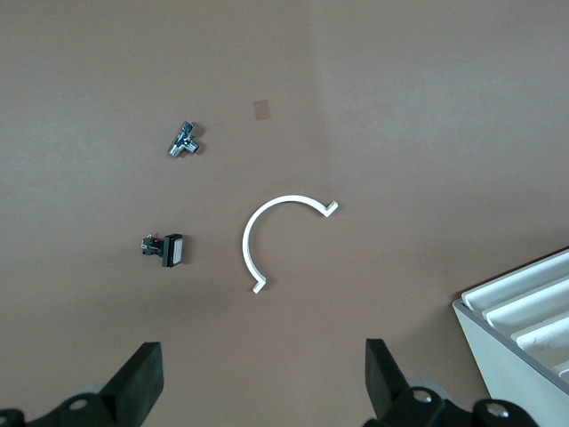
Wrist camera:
1. How far up or down in the gripper frame must the TCP shift to be aligned with the white curved clip, in millimeters? A rough figure will do.
38 millimeters up in the wrist view.
2. Identify whether the white curved clip is left or right of the gripper in the image.
Confirmed: right.
